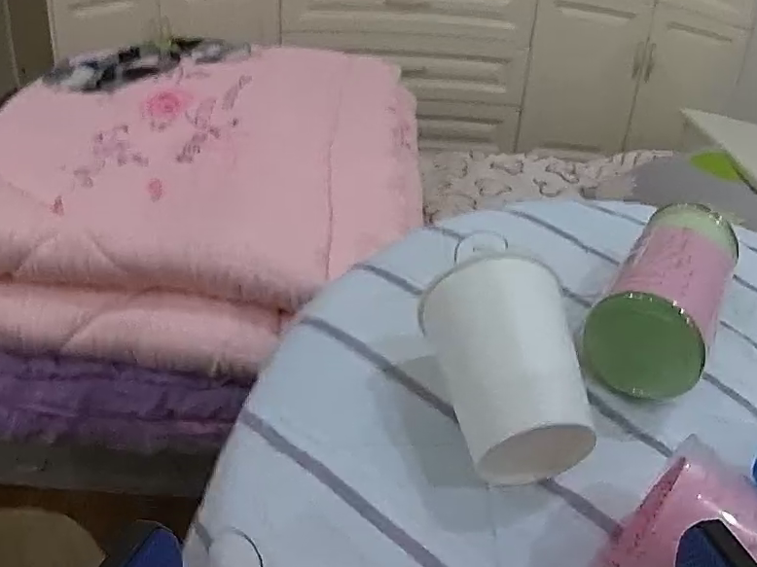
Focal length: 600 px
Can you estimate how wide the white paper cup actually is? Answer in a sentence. Side to side, the width of the white paper cup is about 2.3 inches.
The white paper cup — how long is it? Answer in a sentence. At its longest, the white paper cup measures roughly 4.0 inches.
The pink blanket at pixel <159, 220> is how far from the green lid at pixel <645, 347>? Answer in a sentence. The distance from the green lid at pixel <645, 347> to the pink blanket at pixel <159, 220> is 24.6 inches.
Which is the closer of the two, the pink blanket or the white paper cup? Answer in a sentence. Comparing the pink blanket with the white paper cup, the nearer to the camera is the white paper cup.
